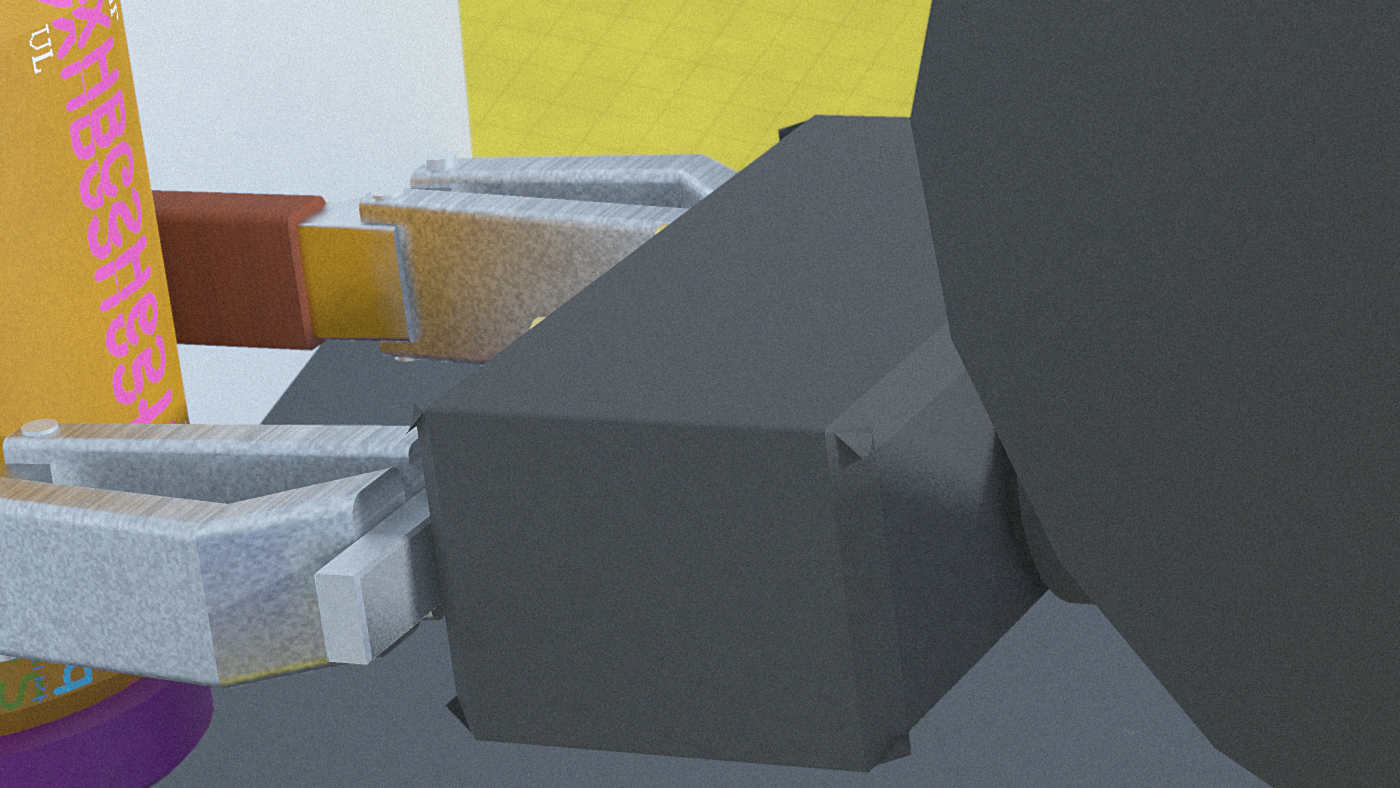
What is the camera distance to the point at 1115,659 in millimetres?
979

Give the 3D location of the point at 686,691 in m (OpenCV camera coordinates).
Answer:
(-0.002, 0.034, 0.618)

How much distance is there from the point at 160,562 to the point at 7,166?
77 millimetres

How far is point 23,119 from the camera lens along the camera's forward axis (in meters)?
0.68

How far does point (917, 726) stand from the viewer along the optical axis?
0.97 meters

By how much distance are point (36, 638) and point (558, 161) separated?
0.418 feet

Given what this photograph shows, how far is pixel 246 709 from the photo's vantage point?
98.0cm

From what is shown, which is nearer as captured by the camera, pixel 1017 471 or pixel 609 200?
pixel 1017 471

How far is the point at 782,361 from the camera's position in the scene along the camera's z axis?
62.0 centimetres

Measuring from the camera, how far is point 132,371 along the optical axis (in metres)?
0.70

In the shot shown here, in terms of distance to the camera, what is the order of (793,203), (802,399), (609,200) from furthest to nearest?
(609,200), (793,203), (802,399)

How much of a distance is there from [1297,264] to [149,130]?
60.0cm

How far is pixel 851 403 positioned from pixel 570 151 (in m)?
2.06

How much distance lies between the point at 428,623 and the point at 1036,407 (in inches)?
22.55

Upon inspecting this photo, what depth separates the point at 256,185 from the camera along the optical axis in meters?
1.02

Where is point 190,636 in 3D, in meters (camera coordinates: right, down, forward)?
(-0.059, 0.028, 0.629)

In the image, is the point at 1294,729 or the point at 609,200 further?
the point at 609,200

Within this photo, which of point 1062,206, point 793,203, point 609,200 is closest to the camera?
point 1062,206

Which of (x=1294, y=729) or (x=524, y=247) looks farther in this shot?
(x=524, y=247)

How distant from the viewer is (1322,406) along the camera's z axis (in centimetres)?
40.1

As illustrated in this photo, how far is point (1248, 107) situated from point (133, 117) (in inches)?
13.21

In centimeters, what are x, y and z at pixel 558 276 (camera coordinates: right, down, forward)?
(-1.9, -1.5, 71.6)

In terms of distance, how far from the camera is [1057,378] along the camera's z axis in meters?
0.43
